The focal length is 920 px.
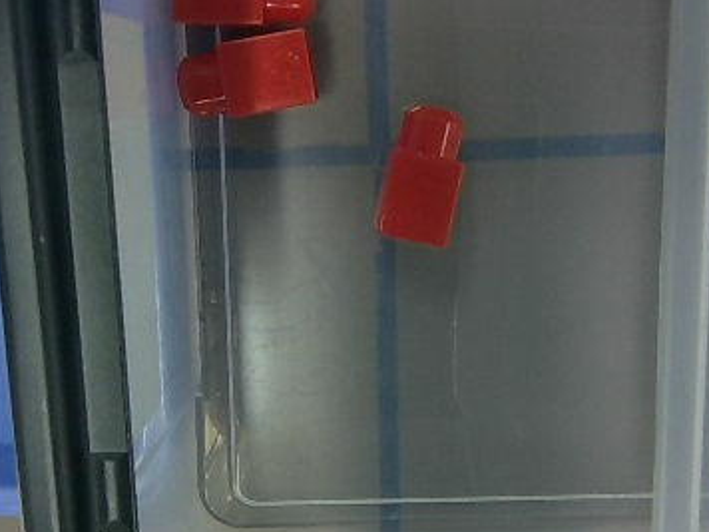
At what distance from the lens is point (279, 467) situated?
45.0 centimetres

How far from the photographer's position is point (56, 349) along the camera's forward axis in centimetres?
25.5

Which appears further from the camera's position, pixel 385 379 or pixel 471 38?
pixel 385 379

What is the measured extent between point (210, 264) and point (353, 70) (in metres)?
0.11

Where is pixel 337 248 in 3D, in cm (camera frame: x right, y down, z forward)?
(-0.8, -0.8, 43.1)

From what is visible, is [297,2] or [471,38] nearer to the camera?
[297,2]

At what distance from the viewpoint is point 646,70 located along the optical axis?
42.2cm

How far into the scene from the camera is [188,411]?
17.00 inches

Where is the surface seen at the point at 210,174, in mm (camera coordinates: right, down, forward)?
(-66, -42, 422)

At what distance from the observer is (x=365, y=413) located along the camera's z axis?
0.45m

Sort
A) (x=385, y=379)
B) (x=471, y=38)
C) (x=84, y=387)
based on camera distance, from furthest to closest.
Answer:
(x=385, y=379) → (x=471, y=38) → (x=84, y=387)

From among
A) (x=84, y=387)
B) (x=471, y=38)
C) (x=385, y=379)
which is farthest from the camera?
(x=385, y=379)

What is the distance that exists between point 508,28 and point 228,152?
13.8cm

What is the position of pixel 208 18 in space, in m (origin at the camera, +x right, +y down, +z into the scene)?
(-0.059, -0.100, 0.373)

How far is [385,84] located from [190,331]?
0.14m

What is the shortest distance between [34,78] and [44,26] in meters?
0.01

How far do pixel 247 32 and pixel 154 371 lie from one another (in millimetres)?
146

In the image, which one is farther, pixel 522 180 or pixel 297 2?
pixel 522 180

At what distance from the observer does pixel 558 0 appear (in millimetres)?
414

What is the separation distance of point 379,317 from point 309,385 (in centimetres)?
4.7

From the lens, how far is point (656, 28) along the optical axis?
0.42 m

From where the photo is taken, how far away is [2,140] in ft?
0.80

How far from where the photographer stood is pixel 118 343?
264mm
